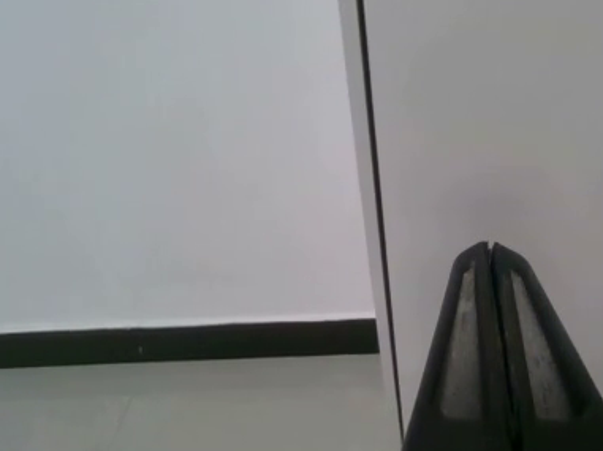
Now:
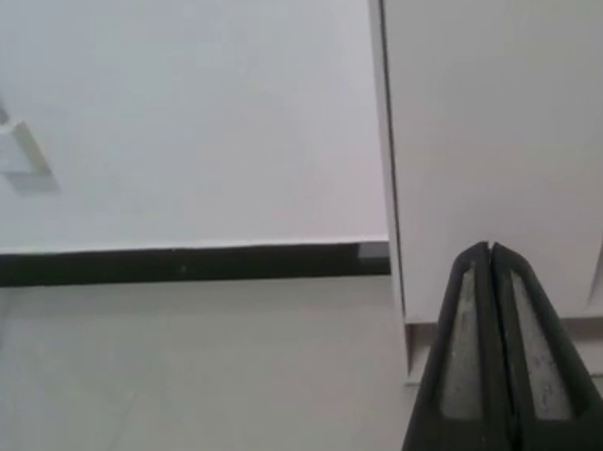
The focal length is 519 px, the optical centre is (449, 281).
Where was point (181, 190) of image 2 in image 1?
[131, 265]
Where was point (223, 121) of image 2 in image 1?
[178, 188]
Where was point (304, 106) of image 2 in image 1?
[277, 171]
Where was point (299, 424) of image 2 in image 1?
out of view
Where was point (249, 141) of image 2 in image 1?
[211, 211]
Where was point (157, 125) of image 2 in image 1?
[96, 194]
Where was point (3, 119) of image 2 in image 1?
out of view
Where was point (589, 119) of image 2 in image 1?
out of view
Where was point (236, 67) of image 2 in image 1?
[189, 126]
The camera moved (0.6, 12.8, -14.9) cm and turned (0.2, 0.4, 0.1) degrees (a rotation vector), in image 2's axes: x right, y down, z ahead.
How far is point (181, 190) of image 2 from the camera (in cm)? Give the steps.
Same point in image 1: (131, 265)
Lens distortion: small
With the camera's turn undone = (131, 265) rotated by (-0.2, -0.4, -0.1) degrees = (126, 267)
Disparity in y = 267 − 190 = 77 px
Pixels from centre = 267 − 281 = -14 px
Depth = (focal length × move down − pixels from centre × move ahead) ÷ disparity = (519 × 12.8 − (-14) × (-14.9)) ÷ 77 = (6643.2 − 208.6) ÷ 77 = 6434.6 ÷ 77 = 83.6 cm
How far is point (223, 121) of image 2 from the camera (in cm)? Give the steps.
Same point in image 1: (178, 188)
Lens distortion: small
With the camera's turn undone = (178, 188) rotated by (-0.2, -0.4, -0.1) degrees = (173, 190)
Disparity in y = 190 − 121 = 69 px
Pixels from centre = 190 − 281 = -91 px
Depth = (focal length × move down − pixels from centre × move ahead) ÷ disparity = (519 × 12.8 − (-91) × (-14.9)) ÷ 69 = (6643.2 − 1355.9) ÷ 69 = 5287.3 ÷ 69 = 76.6 cm
